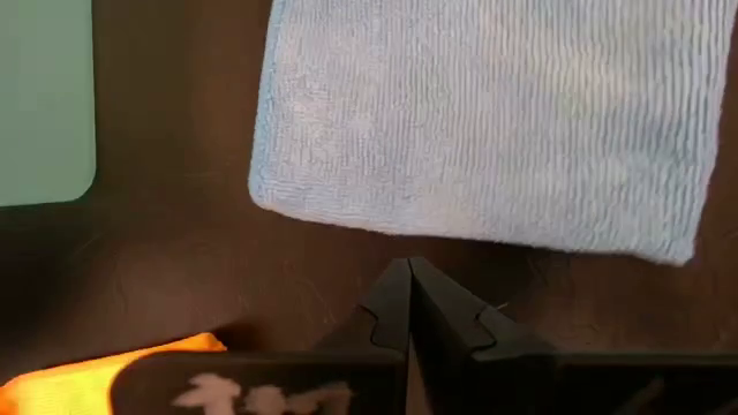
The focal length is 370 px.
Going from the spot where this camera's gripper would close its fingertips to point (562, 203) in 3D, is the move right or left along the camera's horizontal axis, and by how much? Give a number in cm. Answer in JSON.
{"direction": "right", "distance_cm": 5.5}

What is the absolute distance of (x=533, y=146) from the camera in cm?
12.8

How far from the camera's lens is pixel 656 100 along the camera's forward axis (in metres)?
0.12

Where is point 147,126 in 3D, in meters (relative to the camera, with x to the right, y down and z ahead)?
(-0.112, -0.042, 0.187)

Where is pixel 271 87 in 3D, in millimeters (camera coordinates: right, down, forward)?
(-42, -53, 161)

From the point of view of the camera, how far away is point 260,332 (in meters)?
0.17

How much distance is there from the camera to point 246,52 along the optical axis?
16.9 centimetres

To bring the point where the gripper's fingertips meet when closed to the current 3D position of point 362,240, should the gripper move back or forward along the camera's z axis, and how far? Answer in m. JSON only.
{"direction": "forward", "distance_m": 0.042}

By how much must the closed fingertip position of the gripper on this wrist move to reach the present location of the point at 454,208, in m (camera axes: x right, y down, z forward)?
(0.020, -0.019, 0.028)

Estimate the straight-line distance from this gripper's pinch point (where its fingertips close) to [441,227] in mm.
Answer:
35

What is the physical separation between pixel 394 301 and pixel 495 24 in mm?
109

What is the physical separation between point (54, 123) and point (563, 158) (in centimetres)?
22.2

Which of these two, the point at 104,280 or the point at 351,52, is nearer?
the point at 351,52

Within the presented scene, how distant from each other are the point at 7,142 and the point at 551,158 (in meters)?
0.22

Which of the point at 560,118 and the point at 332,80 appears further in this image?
the point at 332,80

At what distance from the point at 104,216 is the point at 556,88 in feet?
0.72

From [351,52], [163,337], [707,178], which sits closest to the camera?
[707,178]

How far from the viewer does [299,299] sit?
0.16m

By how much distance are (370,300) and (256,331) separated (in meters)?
0.11

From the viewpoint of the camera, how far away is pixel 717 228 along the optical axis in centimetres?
11.4

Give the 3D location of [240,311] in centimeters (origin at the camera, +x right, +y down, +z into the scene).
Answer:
(-5.9, 4.6, 16.9)

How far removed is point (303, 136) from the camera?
15.6 centimetres

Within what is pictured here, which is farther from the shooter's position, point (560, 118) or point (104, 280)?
point (104, 280)

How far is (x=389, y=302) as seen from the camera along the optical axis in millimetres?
75

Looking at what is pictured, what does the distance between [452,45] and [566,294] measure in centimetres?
9.7

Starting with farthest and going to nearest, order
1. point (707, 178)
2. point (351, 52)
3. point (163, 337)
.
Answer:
point (163, 337) > point (351, 52) > point (707, 178)

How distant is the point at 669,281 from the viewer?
0.12m
